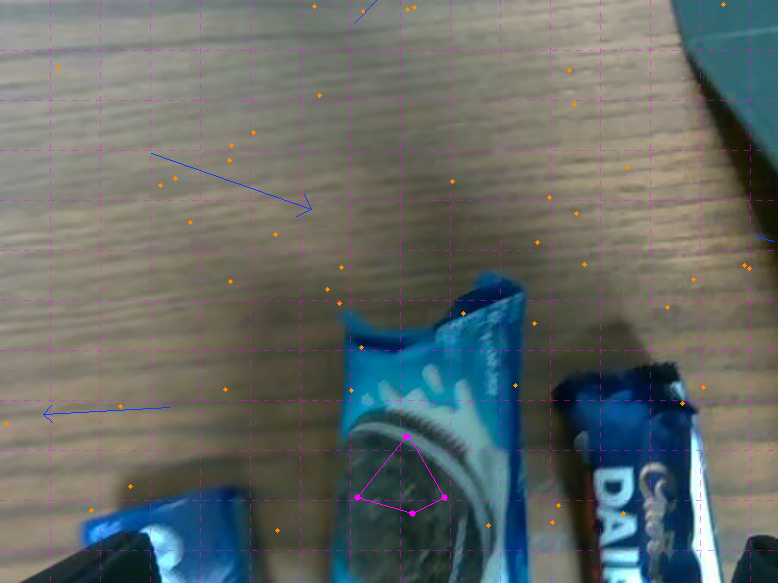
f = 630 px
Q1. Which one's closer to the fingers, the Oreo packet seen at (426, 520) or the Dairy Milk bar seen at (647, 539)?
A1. the Oreo packet

